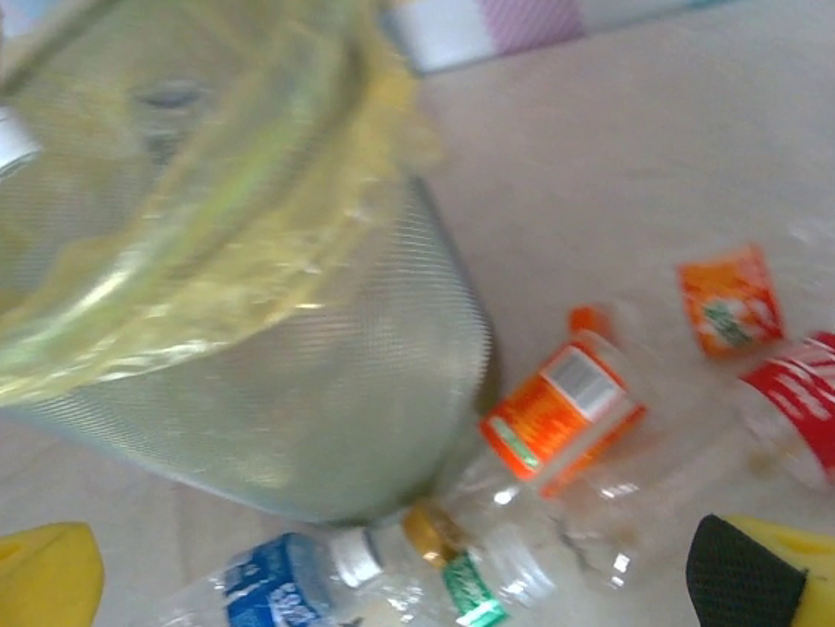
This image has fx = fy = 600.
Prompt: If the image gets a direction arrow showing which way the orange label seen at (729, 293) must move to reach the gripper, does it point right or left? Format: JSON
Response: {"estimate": "left"}

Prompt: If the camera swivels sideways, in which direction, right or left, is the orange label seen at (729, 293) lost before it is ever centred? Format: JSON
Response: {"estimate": "left"}

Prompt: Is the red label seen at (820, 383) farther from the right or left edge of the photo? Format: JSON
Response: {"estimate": "left"}

